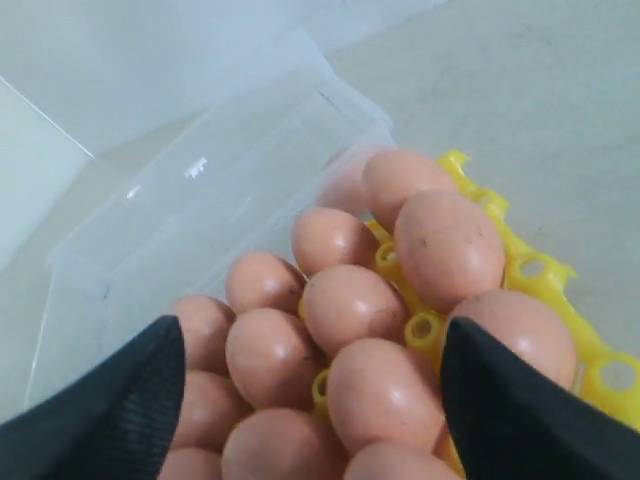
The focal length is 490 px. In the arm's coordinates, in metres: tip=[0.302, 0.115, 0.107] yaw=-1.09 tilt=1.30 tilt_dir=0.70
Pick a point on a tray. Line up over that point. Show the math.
Tray: at (531, 266)
Spot straight below the gripper: (445, 456)
Error right in the image ≈ 0.045 m
Error up in the image ≈ 0.065 m
Image right, in the arm's axes = (cos(yaw), sin(yaw)) = (cos(-1.09), sin(-1.09)) = (0.462, -0.887)
Image up, in the arm's axes = (-sin(yaw), cos(yaw)) = (0.887, 0.462)
Move = error right · image right + error up · image up = 0.045 · (0.462, -0.887) + 0.065 · (0.887, 0.462) = (0.078, -0.010) m
Target = tip + move = (0.302, 0.115) + (0.078, -0.010) = (0.380, 0.105) m
Length of the move = √(0.078² + (-0.010)²) = 0.079 m
Lined up before moving (within 0.02 m)? 0.079 ≥ 0.02, so no
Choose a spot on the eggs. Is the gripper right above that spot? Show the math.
Eggs: at (345, 305)
Spot straight below the gripper: (445, 456)
Error right in the image ≈ -0.027 m
Error up in the image ≈ 0.066 m
Image right, in the arm's axes = (cos(yaw), sin(yaw)) = (cos(-1.09), sin(-1.09)) = (0.462, -0.887)
Image up, in the arm's axes = (-sin(yaw), cos(yaw)) = (0.887, 0.462)
Move = error right · image right + error up · image up = -0.027 · (0.462, -0.887) + 0.066 · (0.887, 0.462) = (0.046, 0.054) m
Target = tip + move = (0.302, 0.115) + (0.046, 0.054) = (0.348, 0.169) m
Length of the move = √(0.046² + 0.054²) = 0.071 m
Lined up (within 0.02 m)? 0.071 ≥ 0.02, so no
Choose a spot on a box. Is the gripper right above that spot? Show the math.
Box: at (200, 170)
Spot straight below the gripper: (445, 456)
Error right in the image ≈ -0.224 m
Error up in the image ≈ 0.374 m
Image right, in the arm's axes = (cos(yaw), sin(yaw)) = (cos(-1.09), sin(-1.09)) = (0.462, -0.887)
Image up, in the arm's axes = (-sin(yaw), cos(yaw)) = (0.887, 0.462)
Move = error right · image right + error up · image up = -0.224 · (0.462, -0.887) + 0.374 · (0.887, 0.462) = (0.228, 0.371) m
Target = tip + move = (0.302, 0.115) + (0.228, 0.371) = (0.530, 0.486) m
Length of the move = √(0.228² + 0.371²) = 0.435 m
Lined up (within 0.02 m)? 0.435 ≥ 0.02, so no
